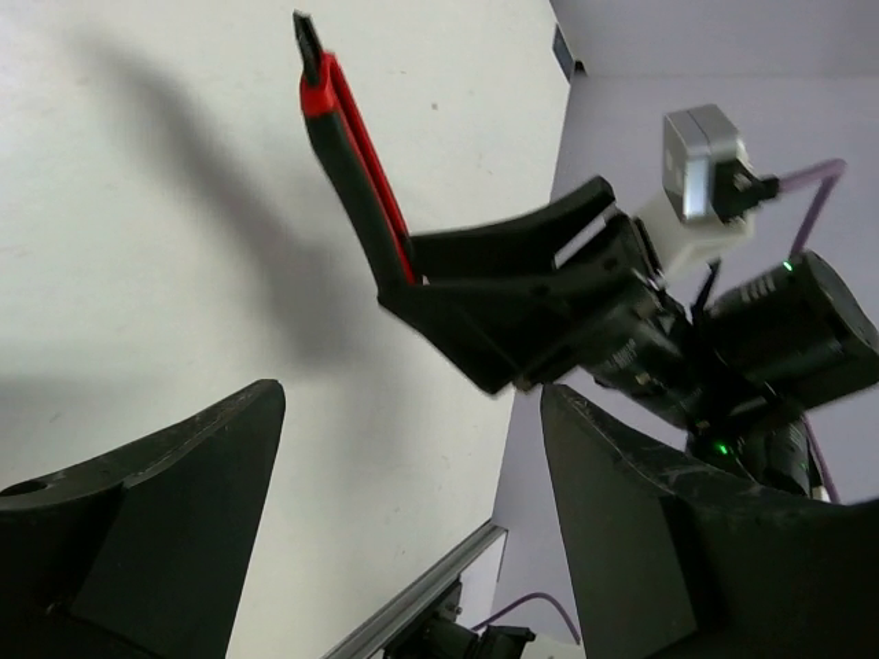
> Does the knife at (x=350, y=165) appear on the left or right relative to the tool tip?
Left
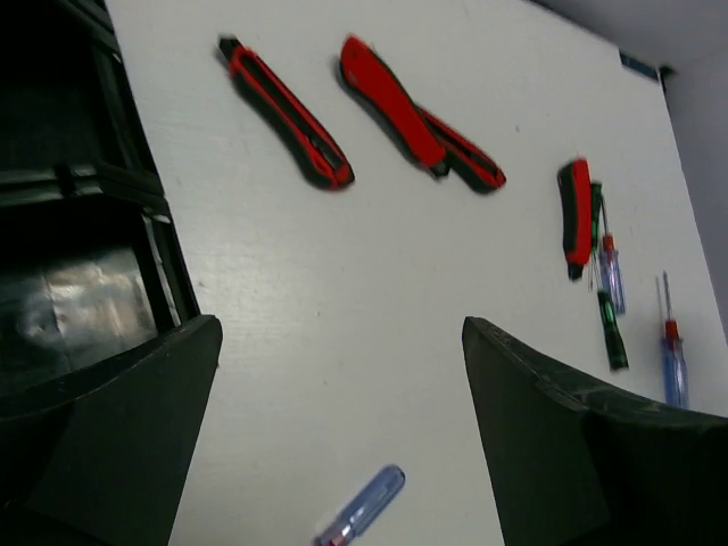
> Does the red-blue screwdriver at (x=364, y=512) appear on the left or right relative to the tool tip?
Right
